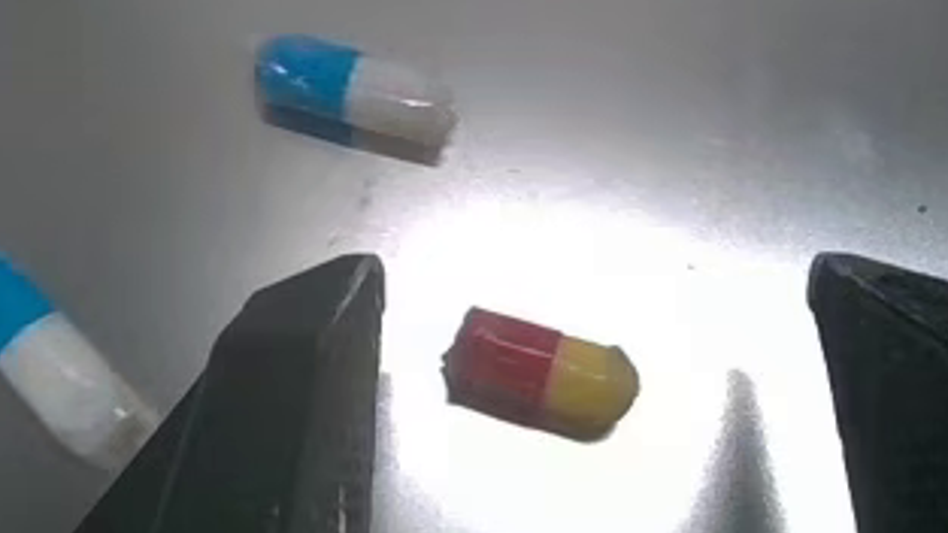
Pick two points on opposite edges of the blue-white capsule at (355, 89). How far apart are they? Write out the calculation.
True span ≈ 2.1 cm
Edge pixels: (259, 62), (451, 116)
Span in the image = sqrt((451 - 259)^2 + (116 - 62)^2) = 199 px
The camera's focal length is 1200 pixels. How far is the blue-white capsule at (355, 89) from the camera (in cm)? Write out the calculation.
Distance = focal length * true span / span in the image = 1200 * 2.1 / 199 = 12.7 cm
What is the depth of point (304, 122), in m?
0.13
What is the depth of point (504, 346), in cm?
11.2
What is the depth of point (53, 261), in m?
0.12
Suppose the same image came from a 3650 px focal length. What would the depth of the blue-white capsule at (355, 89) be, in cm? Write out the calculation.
Distance = focal length * true span / span in the image = 3650 * 2.1 / 199 = 38.5 cm
